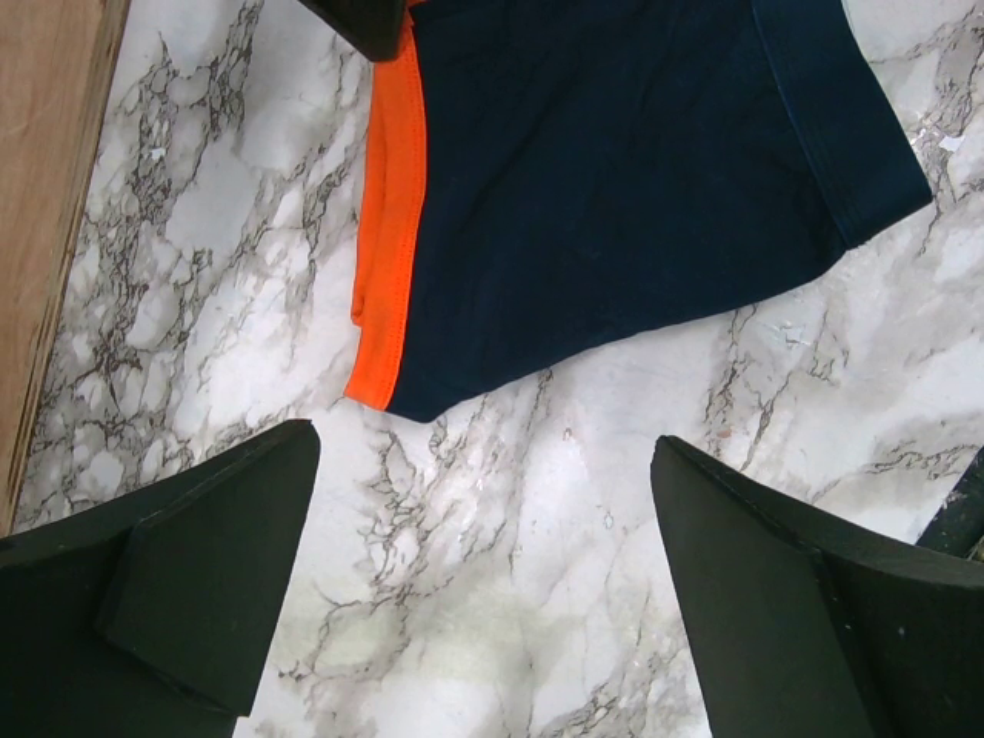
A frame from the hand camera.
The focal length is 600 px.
hand lateral shift for the underwear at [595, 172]	right: 5 cm
